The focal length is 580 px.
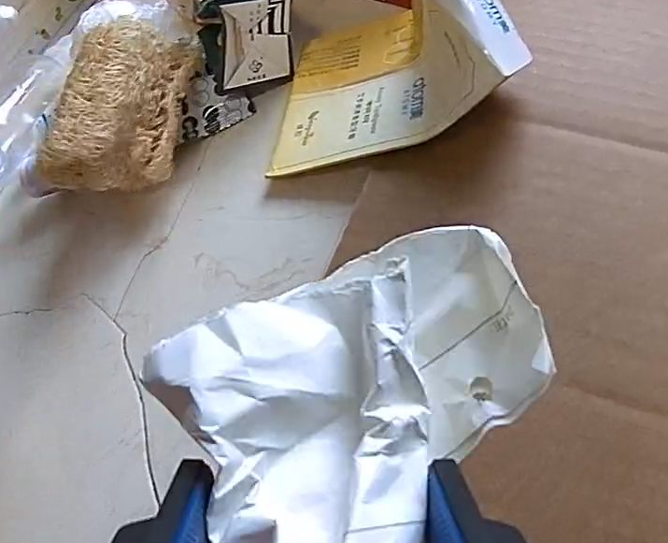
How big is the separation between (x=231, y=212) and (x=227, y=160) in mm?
31

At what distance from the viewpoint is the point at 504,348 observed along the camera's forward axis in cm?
11.1

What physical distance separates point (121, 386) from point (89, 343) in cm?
3.2

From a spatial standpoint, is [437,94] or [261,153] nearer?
[437,94]

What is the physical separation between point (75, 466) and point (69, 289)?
0.297 ft

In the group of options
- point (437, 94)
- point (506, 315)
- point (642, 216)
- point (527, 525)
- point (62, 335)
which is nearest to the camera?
point (506, 315)

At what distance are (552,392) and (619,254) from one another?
0.168 ft

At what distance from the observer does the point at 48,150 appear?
0.23 meters

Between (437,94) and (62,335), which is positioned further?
(62,335)

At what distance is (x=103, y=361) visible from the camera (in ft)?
0.76

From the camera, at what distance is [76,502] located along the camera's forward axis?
8.07 inches

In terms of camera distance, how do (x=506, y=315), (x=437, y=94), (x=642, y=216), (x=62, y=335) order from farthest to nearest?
(x=62, y=335) > (x=437, y=94) > (x=642, y=216) > (x=506, y=315)

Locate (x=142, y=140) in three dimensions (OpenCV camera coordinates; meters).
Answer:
(-0.085, -0.059, 0.241)

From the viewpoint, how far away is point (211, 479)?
106 mm

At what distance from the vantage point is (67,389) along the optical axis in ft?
0.76

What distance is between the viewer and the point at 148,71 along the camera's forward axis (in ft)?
0.81

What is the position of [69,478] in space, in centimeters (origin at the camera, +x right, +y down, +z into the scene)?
(-11.2, 8.6, 21.1)

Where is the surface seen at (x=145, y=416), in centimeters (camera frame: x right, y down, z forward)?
(-7.4, 5.6, 21.2)

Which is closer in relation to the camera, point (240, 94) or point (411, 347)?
point (411, 347)

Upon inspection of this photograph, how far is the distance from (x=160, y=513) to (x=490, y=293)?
78mm

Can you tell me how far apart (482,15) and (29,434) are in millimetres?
256

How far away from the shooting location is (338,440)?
109 mm

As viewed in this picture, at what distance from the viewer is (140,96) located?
24.1cm
